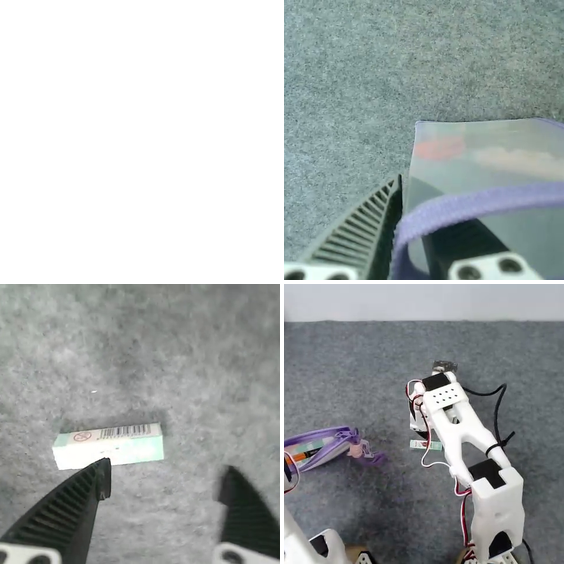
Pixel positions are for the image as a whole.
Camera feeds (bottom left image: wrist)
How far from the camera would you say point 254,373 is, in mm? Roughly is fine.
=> Roughly 143 millimetres.
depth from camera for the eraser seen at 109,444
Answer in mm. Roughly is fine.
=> 140 millimetres, roughly.
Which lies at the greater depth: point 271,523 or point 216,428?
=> Probably point 216,428.
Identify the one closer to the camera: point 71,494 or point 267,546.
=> Point 267,546, it seems.
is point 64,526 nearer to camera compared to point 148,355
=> yes
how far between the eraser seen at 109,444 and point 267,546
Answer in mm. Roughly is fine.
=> My estimate is 86 millimetres.
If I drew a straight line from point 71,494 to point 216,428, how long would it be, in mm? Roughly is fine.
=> ~93 millimetres
